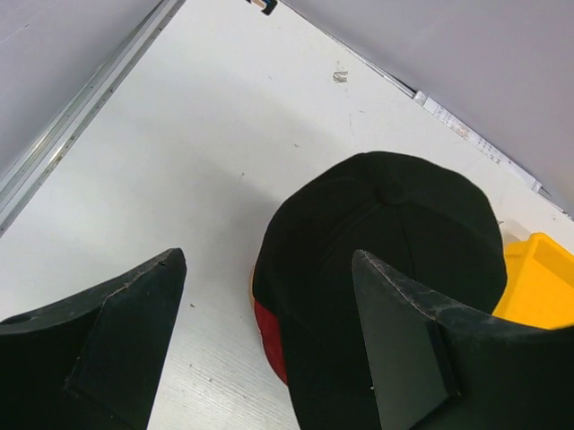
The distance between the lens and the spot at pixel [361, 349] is 210 mm.
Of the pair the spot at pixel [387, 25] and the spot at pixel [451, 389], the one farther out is the spot at pixel [387, 25].
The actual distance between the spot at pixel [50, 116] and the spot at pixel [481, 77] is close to 646 mm.
